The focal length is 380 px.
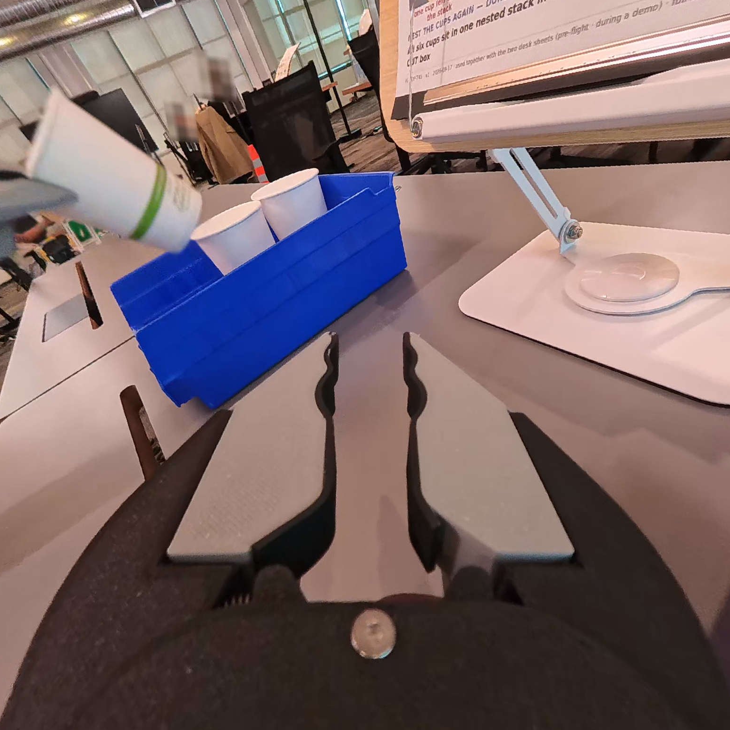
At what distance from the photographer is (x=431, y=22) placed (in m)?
0.24

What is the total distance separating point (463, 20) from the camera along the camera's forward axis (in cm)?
22.3

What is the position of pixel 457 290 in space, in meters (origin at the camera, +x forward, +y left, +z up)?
(0.373, -0.092, 0.072)

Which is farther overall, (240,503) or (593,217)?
(593,217)

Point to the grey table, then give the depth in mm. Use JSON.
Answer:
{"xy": [483, 223], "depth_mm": 464}

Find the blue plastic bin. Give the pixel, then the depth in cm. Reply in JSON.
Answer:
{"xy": [272, 297], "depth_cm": 35.4}

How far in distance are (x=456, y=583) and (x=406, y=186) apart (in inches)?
28.09

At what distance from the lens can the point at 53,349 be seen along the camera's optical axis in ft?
2.29

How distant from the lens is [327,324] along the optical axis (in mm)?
407

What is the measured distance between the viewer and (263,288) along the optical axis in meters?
0.34

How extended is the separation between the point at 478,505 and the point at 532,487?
0.49 inches

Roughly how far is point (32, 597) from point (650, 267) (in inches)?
20.07

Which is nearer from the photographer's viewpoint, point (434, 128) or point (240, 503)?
point (240, 503)

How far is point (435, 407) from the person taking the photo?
9.5cm

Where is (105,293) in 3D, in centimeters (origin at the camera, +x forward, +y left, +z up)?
(87.3, 58.5, 16.0)

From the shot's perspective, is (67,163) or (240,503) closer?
(240,503)

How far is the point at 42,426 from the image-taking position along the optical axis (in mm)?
474

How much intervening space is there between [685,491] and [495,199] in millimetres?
428

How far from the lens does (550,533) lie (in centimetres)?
6.5
